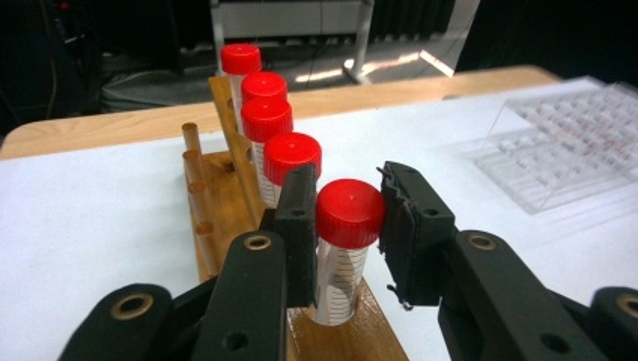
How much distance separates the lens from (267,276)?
0.061 m

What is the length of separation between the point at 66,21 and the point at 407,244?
1.904 m

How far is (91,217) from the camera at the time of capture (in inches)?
9.76

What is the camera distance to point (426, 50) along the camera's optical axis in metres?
2.261

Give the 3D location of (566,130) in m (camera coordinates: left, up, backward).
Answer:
(-0.205, 0.043, -0.268)

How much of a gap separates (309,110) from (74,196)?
0.269m

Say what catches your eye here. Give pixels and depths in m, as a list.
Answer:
- wooden rack [226, 197]: 0.253 m

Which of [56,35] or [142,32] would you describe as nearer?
[56,35]

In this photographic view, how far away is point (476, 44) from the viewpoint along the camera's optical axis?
1405mm

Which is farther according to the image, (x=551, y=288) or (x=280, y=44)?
(x=280, y=44)

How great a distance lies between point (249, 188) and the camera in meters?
0.164

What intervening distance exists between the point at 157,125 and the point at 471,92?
1.483 ft

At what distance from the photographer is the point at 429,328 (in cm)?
20.6

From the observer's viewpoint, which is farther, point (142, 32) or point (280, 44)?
point (280, 44)

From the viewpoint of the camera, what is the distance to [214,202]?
24.8cm

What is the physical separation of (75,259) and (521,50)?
1.600 meters

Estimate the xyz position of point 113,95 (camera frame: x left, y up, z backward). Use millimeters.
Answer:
(969, 406, -1531)

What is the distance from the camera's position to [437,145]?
0.358 m
